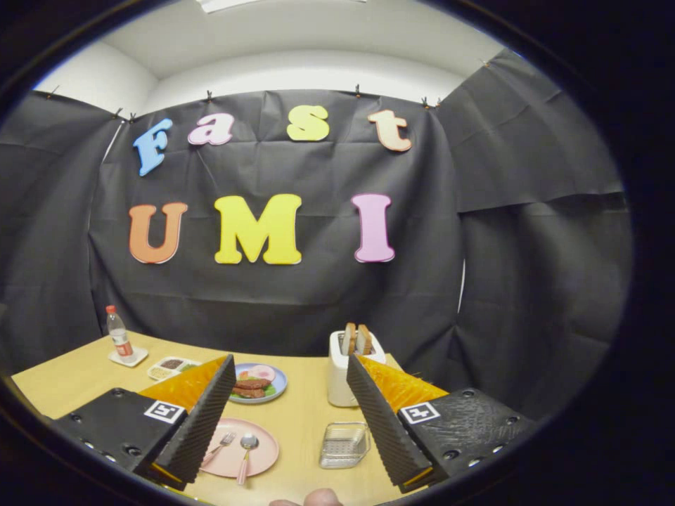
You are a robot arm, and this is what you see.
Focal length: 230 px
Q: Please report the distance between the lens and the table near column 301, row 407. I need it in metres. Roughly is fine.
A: Roughly 0.42 metres from the viewpoint.
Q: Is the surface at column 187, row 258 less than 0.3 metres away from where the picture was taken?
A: no
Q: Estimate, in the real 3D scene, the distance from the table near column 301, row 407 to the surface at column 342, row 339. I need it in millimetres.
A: Estimated: 242 millimetres.
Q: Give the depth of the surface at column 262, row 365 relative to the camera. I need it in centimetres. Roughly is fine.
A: That's 57 centimetres.
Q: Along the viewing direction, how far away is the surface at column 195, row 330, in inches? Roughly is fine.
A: Depth: 30 inches.
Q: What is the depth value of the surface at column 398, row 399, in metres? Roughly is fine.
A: Somewhere near 0.08 metres.
